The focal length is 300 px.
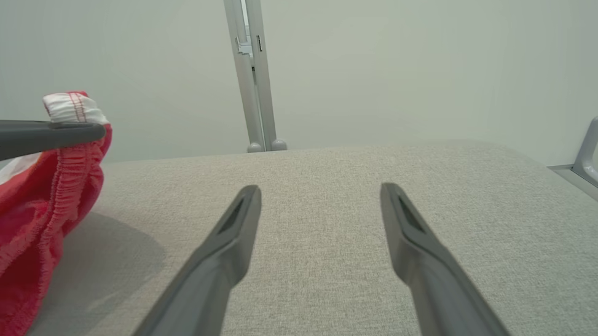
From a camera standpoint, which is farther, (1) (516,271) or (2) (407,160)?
(2) (407,160)

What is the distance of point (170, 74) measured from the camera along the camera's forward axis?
69.1 centimetres

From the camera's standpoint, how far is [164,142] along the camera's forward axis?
0.763 m

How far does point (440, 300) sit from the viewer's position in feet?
0.219

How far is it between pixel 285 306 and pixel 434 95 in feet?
2.257

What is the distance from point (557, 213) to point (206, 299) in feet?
1.124

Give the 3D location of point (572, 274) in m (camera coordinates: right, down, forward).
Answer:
(0.209, 0.082, 0.218)

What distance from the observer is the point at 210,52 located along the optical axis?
0.674 meters

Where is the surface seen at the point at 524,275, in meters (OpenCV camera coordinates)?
(0.173, 0.082, 0.222)

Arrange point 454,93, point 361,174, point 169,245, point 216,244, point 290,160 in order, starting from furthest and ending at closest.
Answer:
point 454,93
point 290,160
point 361,174
point 169,245
point 216,244

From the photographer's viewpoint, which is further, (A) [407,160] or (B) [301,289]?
(A) [407,160]

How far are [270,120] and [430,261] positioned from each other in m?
0.699

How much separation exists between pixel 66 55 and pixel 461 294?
2.784 feet

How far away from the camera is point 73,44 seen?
25.64 inches

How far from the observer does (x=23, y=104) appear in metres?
0.701

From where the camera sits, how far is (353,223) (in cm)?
28.7

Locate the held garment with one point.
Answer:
(9, 232)

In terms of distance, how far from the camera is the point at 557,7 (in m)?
0.653
